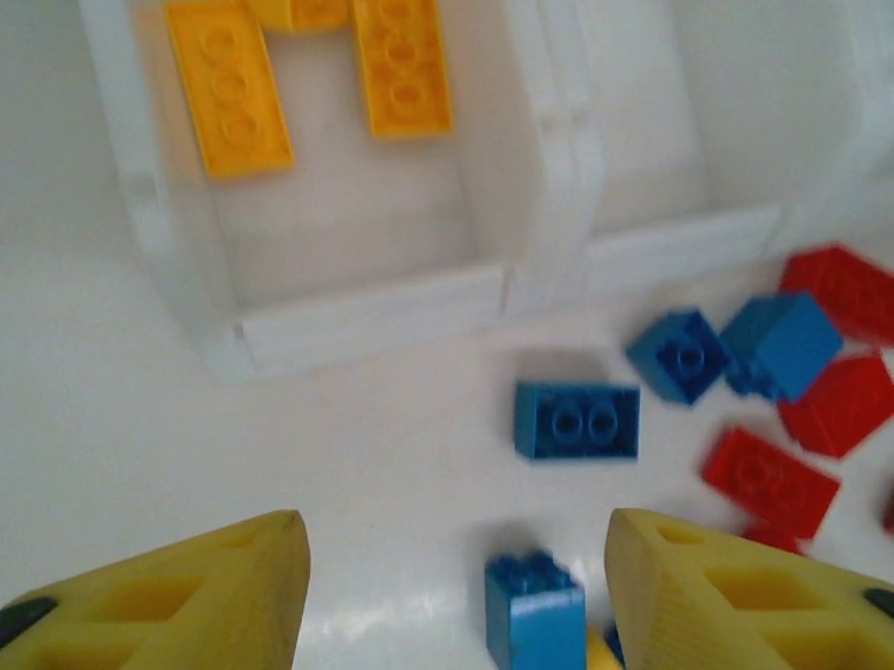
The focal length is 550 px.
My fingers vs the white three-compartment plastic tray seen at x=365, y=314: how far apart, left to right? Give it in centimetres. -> left: 3.0 cm
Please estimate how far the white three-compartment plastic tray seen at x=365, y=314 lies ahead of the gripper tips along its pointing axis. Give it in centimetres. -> 9.9 cm
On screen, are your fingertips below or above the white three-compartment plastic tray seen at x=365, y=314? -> below
